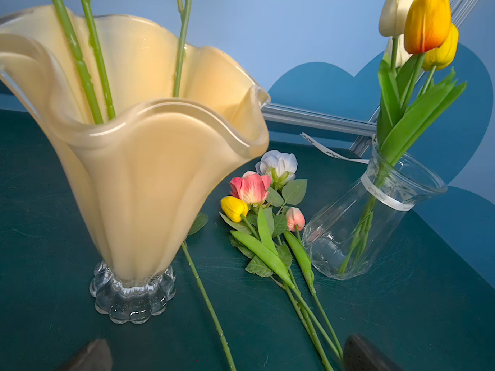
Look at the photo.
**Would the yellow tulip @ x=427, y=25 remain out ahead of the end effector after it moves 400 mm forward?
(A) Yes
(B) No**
(B)

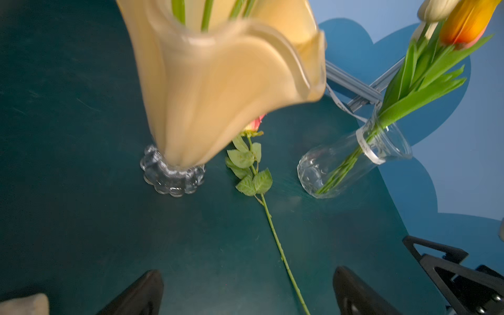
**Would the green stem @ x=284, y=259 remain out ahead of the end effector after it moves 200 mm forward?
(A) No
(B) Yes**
(A)

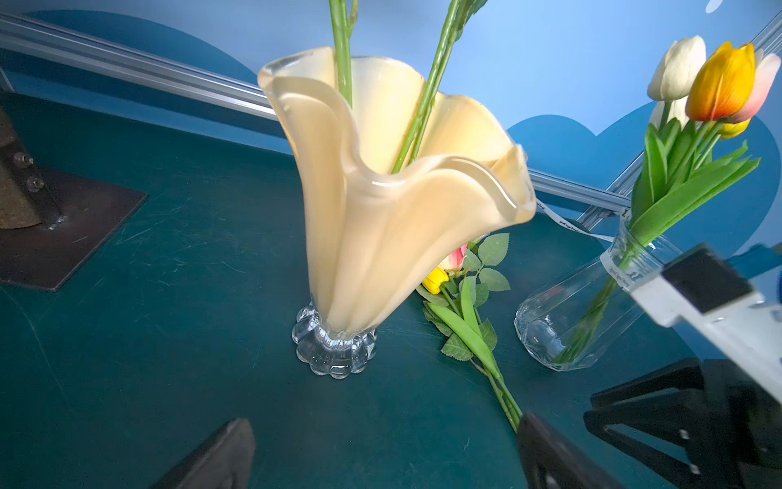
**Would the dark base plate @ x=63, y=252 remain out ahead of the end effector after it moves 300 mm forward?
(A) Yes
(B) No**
(B)

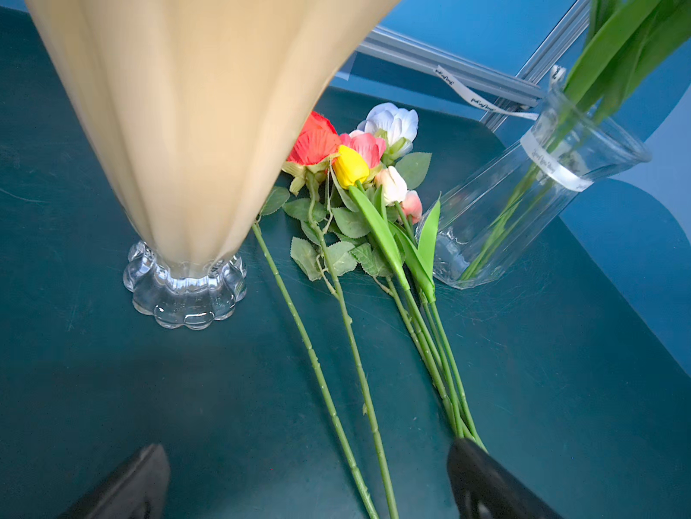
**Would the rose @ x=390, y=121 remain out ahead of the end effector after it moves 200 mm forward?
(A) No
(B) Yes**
(B)

